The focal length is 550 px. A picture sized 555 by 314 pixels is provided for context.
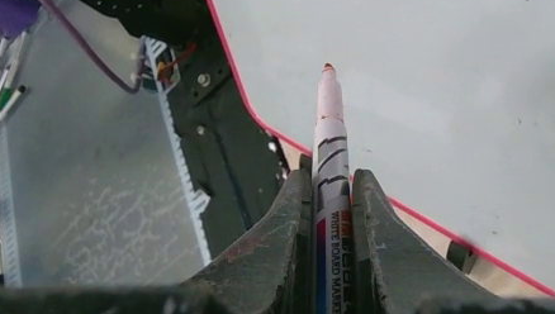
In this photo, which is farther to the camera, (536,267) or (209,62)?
(209,62)

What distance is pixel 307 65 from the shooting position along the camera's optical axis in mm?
362

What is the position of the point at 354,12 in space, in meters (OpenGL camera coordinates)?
(0.042, 0.079, -0.292)

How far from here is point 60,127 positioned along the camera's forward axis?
2.638 feet

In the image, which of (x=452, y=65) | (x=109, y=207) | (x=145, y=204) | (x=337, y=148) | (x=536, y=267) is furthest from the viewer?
(x=109, y=207)

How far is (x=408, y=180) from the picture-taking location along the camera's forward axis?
13.97 inches

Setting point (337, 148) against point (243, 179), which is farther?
point (243, 179)

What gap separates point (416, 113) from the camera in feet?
0.999

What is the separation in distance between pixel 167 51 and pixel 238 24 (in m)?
0.276

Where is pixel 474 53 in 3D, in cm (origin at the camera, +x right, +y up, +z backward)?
(9.2, 4.8, -24.4)

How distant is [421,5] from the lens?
9.85 inches

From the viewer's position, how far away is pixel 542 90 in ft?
0.743

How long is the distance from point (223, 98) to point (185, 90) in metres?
0.064

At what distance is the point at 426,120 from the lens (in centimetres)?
30.2

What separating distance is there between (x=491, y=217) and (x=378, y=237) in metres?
0.244

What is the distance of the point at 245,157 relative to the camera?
0.547 m

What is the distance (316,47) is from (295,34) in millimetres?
20

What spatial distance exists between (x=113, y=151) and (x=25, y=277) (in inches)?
9.25

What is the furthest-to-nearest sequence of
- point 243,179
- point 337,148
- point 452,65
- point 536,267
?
point 243,179
point 536,267
point 452,65
point 337,148

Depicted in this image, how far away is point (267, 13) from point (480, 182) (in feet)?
0.577

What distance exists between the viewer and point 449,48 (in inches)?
10.00

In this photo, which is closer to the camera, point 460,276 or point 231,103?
point 460,276

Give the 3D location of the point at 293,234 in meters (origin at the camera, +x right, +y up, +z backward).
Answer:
(0.003, -0.013, -0.098)
